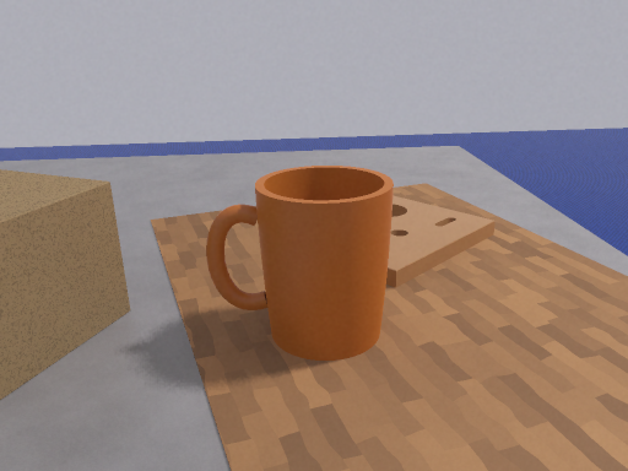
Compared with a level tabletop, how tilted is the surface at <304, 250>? 88°.
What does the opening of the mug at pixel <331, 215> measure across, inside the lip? 6.4 cm.
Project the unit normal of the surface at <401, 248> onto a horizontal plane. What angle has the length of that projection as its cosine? 90°.
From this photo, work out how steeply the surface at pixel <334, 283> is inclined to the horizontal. 87°.
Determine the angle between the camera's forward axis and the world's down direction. 69°.
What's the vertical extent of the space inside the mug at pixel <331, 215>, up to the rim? 8.2 cm.
